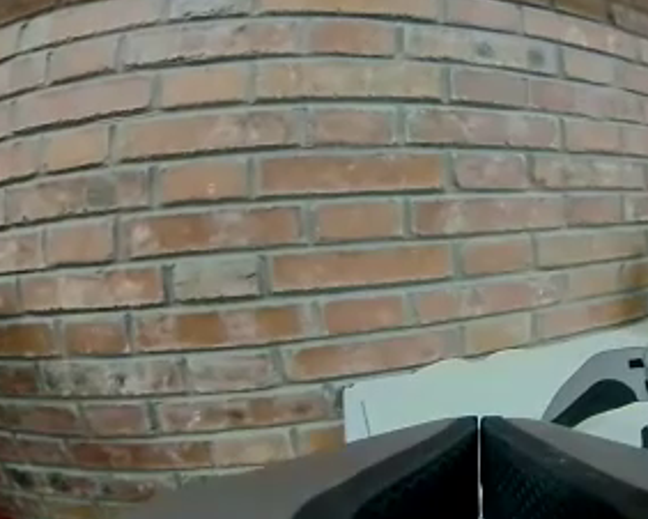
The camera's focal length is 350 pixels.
The distance between the camera and point (364, 301) comes out to 47.3 centimeters.
Of point (492, 318) and point (417, 416), the more distant from the viewpoint is point (492, 318).
From the lens, point (249, 290) is about 48.2 centimeters away.
By my estimate, point (343, 228) is 46.3 centimeters from the camera.
The camera is separated from point (320, 42) by 44.0 centimeters.
Point (283, 396) sits 49.8 centimeters from the camera.
Between point (249, 290) and point (343, 228), the distance is 14.7 centimeters.
Point (417, 416) lies at a distance from point (492, 318) of about 19.4 centimeters.
